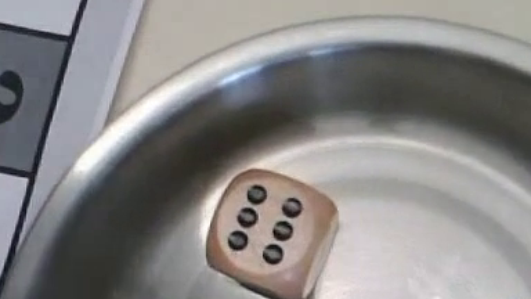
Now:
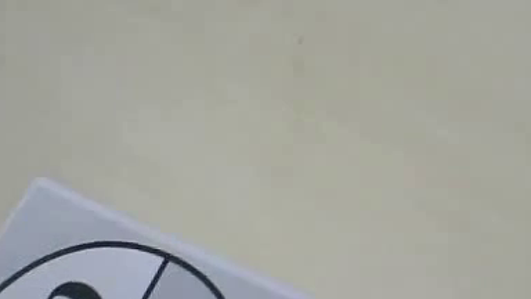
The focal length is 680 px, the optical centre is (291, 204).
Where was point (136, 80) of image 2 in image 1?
out of view
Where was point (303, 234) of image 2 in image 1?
out of view
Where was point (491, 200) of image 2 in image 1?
out of view
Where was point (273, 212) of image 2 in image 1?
out of view
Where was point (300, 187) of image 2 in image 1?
out of view
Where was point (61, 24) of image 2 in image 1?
out of view
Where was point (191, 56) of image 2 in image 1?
out of view
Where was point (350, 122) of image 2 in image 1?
out of view
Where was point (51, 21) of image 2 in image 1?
out of view
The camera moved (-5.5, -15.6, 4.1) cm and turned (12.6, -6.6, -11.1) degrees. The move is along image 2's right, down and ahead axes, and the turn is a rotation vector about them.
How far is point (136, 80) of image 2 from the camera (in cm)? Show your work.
In image 1: out of view, so can't triangulate
Estimated depth ≈ 29.0 cm
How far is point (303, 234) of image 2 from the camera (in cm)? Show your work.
In image 1: out of view, so can't triangulate
Estimated depth ≈ 25.1 cm
